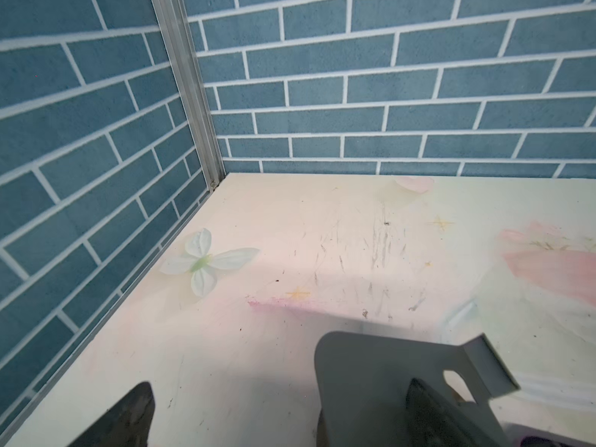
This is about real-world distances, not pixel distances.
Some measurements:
Prompt: For the log: distance between the spot at (488, 258) and the spot at (383, 150)?
Response: 234 mm.

Prompt: Give me the depth of the spot at (125, 241).
Response: 330 mm.

Prompt: Is the spot at (441, 185) in excess of 1000 mm from the lens? Reply YES or NO.
Response: NO.

Prompt: I need to know which is nearer the camera, the spot at (155, 435) or the spot at (383, 150).
Response: The spot at (155, 435).

Prompt: How far does the spot at (222, 135) lie from the point of view of this shot?
Response: 497 mm.

Prompt: Distance, the spot at (125, 241) to the spot at (218, 244)?
Response: 132 mm.

Prompt: is the camera less than 600 mm away from the spot at (488, 258)
Reply YES or NO.
Response: YES.

